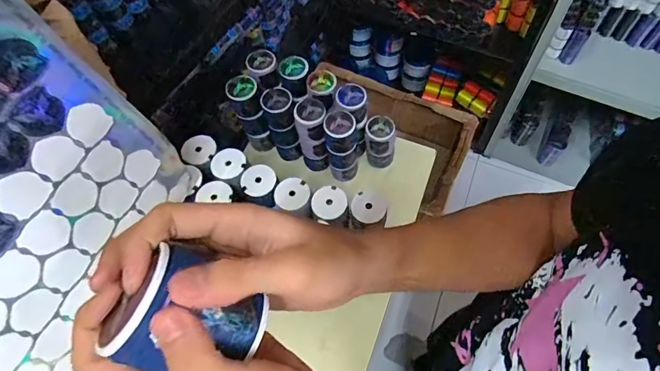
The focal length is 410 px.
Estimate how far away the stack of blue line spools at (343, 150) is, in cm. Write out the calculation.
Endpoints: (337, 109), (347, 181)
Real size ≈ 14.0 cm
Size in pixels = √((347 − 337)² + (181 − 109)²) = 73 px
Distance = focal length × real size / size in pixels = 410 × 14.0 / 73 = 78.6 cm
